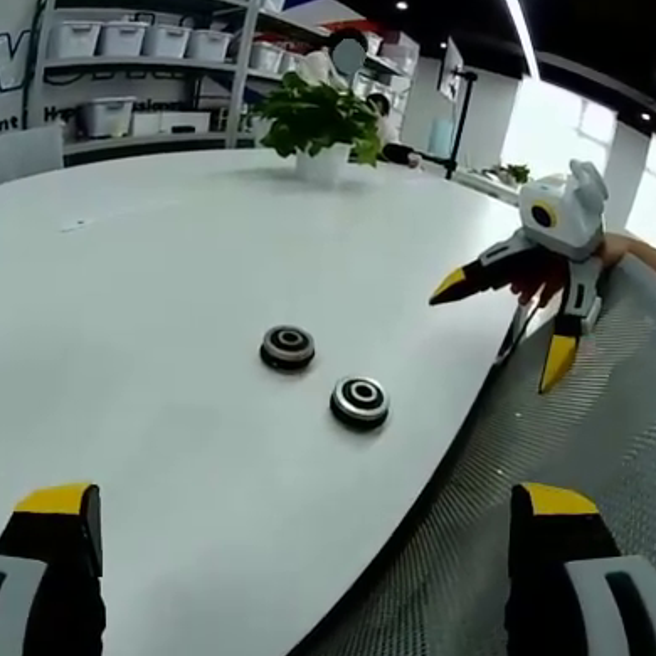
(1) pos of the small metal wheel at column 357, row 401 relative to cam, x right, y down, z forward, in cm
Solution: (2.7, 5.2, 24.9)
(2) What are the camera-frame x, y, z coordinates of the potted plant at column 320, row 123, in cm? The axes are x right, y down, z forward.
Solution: (0.4, -51.7, 79.8)
